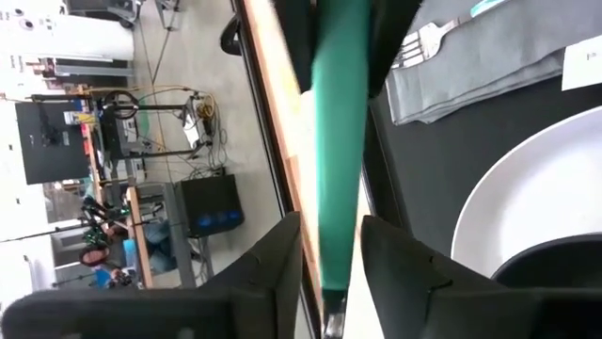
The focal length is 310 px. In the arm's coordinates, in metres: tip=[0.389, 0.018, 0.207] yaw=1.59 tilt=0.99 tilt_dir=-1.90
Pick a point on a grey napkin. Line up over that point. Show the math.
Grey napkin: at (500, 55)
Spot straight below the gripper: (331, 225)
Offset right in the image ~ -0.022 m, after correcting for the viewing angle (in raw pixels, the point is right of the landing spot)
Offset up in the image ~ 0.098 m
Image right, in the arm's axes = (cos(yaw), sin(yaw)) = (cos(1.59), sin(1.59)) = (-0.019, 1.000)
Image up, in the arm's axes = (-sin(yaw), cos(yaw)) = (-1.000, -0.019)
Move = offset right * image right + offset up * image up = -0.022 * (-0.019, 1.000) + 0.098 * (-1.000, -0.019) = (-0.098, -0.024) m
Target = tip + move = (0.389, 0.018) + (-0.098, -0.024) = (0.291, -0.006) m
Distance to move = sqrt((-0.098)**2 + (-0.024)**2) = 0.101 m
Lined up to begin with (within 0.02 m)? 0.101 >= 0.02, so no
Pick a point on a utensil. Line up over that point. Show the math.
Utensil: at (420, 45)
Spot straight below the gripper: (331, 225)
Offset right in the image ~ -0.090 m, after correcting for the viewing angle (in raw pixels, the point is right of the landing spot)
Offset up in the image ~ 0.125 m
Image right, in the arm's axes = (cos(yaw), sin(yaw)) = (cos(1.59), sin(1.59)) = (-0.019, 1.000)
Image up, in the arm's axes = (-sin(yaw), cos(yaw)) = (-1.000, -0.019)
Move = offset right * image right + offset up * image up = -0.090 * (-0.019, 1.000) + 0.125 * (-1.000, -0.019) = (-0.123, -0.092) m
Target = tip + move = (0.389, 0.018) + (-0.123, -0.092) = (0.266, -0.074) m
Distance to move = sqrt((-0.123)**2 + (-0.092)**2) = 0.154 m
Lined up to begin with (within 0.02 m)? 0.154 >= 0.02, so no
